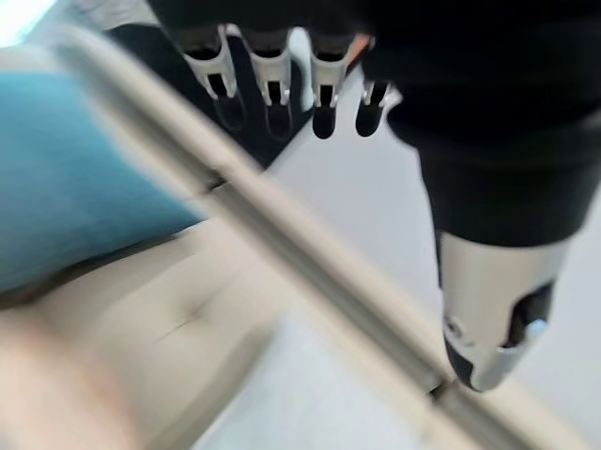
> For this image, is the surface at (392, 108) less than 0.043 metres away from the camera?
No
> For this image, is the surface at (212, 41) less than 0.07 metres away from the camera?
No
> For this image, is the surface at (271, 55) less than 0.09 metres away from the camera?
No
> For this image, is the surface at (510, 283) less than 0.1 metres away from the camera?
Yes
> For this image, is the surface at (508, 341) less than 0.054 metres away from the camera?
No
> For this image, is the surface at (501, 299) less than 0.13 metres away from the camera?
Yes
